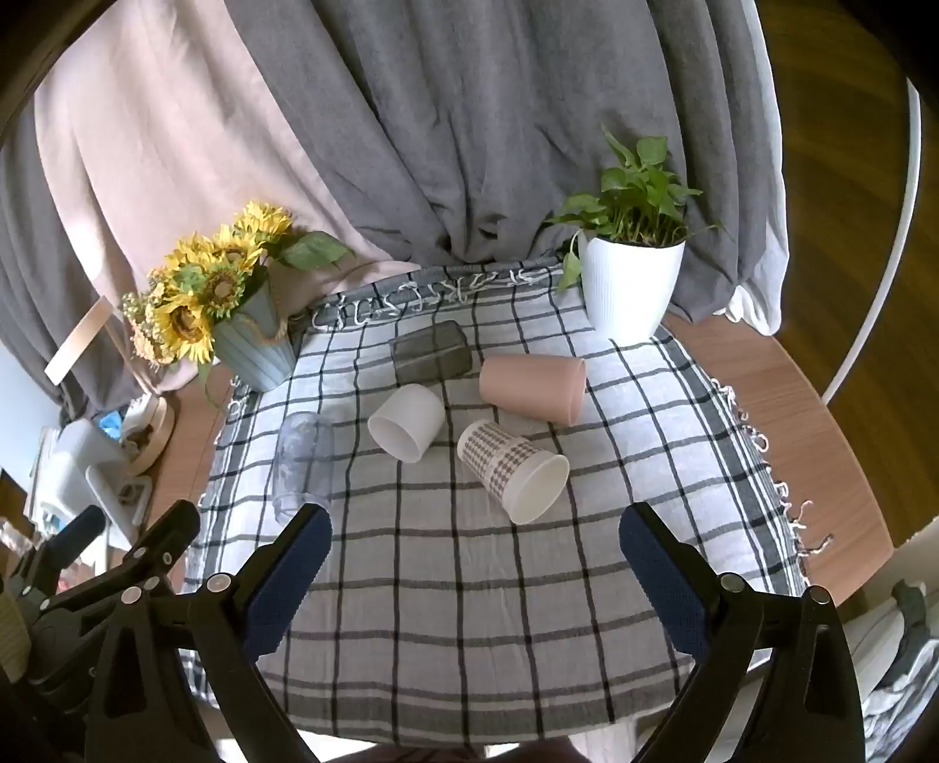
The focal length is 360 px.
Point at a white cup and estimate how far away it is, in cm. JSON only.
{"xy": [406, 421], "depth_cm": 35.0}
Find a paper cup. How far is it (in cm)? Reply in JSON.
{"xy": [514, 470], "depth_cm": 29.4}
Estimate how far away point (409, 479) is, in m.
0.376
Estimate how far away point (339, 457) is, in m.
0.408
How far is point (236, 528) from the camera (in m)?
0.357
